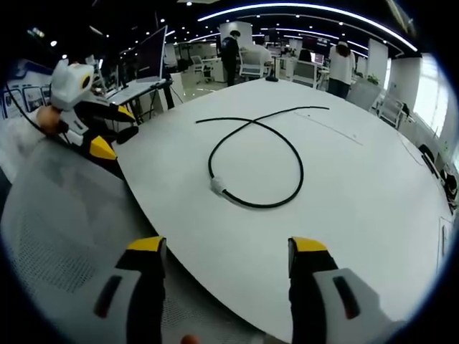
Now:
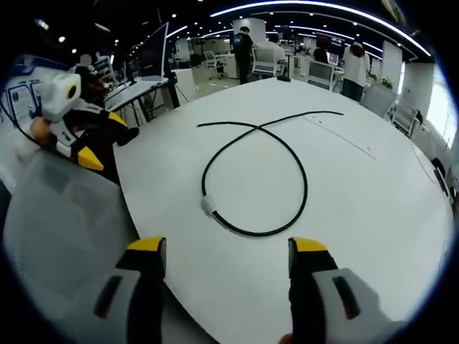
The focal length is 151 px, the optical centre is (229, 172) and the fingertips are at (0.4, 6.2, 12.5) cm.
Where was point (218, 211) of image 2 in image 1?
[227, 189]
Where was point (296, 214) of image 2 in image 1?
[295, 191]
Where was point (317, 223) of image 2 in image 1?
[313, 204]
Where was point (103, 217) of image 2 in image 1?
[107, 211]
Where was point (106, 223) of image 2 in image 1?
[110, 217]
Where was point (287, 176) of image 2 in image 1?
[284, 160]
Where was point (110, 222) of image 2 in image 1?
[114, 215]
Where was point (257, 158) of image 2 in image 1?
[256, 146]
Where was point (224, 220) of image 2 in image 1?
[233, 196]
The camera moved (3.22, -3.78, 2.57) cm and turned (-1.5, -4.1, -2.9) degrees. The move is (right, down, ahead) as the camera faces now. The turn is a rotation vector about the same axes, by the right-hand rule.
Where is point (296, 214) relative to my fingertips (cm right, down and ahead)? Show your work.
In image 1: (295, 191)
Lens distortion: too large to triangulate
Depth: about 23.1 cm
Right of the camera: about 11.3 cm
Down from the camera: about 7.1 cm
Offset = (right, down, depth) - fingertips = (11.3, 7.1, 23.1) - (0.4, 6.2, 12.5) = (10.9, 0.9, 10.6) cm
If I closed now, would that point be between the fingertips? no
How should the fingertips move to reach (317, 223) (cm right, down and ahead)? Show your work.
In image 1: (313, 204)
Lens distortion: too large to triangulate
Depth: about 21.5 cm
Right of the camera: about 14.9 cm
Down from the camera: about 8.5 cm
Offset = (right, down, depth) - fingertips = (14.9, 8.5, 21.5) - (0.4, 6.2, 12.5) = (14.5, 2.3, 9.0) cm
If I closed now, would that point be between the fingertips? no
